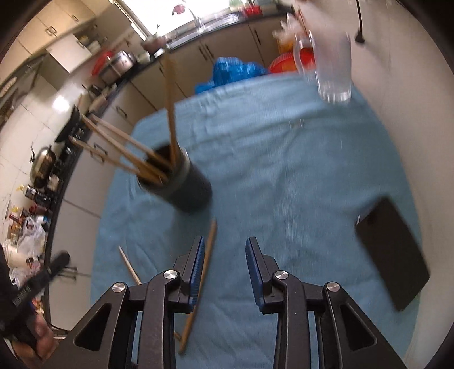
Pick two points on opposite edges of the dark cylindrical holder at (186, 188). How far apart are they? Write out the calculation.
Real span: about 12.1 cm
Edges: (146, 159), (211, 196)
Span in the image = sqrt((211 - 146)^2 + (196 - 159)^2) = 75 px
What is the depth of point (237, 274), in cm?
22.4
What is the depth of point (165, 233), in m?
0.301
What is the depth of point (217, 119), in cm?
37.5
